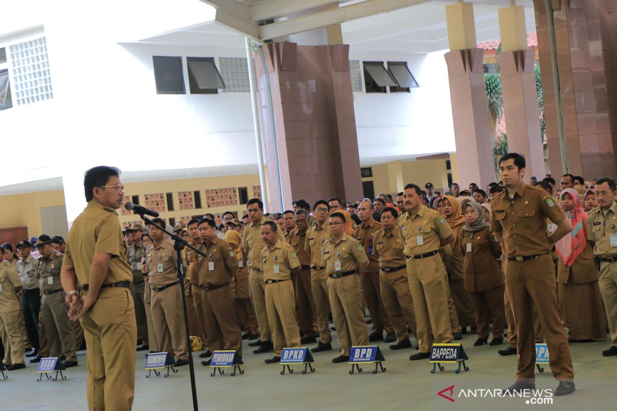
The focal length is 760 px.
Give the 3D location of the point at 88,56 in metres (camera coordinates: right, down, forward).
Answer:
(-5.56, -3.76, 19.27)

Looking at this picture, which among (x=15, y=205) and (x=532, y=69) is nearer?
(x=532, y=69)

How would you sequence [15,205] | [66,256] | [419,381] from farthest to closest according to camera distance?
[15,205], [419,381], [66,256]

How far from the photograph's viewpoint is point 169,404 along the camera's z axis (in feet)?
24.1

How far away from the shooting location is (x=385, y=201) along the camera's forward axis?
41.6 ft

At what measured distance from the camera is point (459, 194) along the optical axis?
1356 centimetres

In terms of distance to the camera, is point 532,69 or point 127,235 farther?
point 532,69

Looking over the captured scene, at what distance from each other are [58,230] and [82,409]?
17.9 m

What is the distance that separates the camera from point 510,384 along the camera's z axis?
248 inches

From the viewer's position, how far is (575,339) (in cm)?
809

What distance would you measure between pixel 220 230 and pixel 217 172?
8845 millimetres

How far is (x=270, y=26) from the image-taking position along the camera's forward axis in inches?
607

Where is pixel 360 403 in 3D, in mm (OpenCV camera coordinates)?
(441, 1677, 6457)

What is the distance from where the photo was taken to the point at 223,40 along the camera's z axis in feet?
68.8

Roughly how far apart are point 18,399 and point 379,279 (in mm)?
4417

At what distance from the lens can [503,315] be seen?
27.9 feet

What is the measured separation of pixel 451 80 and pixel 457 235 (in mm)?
11074

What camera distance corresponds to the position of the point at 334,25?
16750 mm

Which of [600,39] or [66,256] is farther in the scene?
[600,39]

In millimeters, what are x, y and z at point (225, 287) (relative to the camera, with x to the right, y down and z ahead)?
(-999, 986, 9180)

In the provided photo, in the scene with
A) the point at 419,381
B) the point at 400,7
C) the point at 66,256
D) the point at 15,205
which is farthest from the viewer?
the point at 15,205

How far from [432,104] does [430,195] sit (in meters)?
11.4

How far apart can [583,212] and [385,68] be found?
18.2 meters
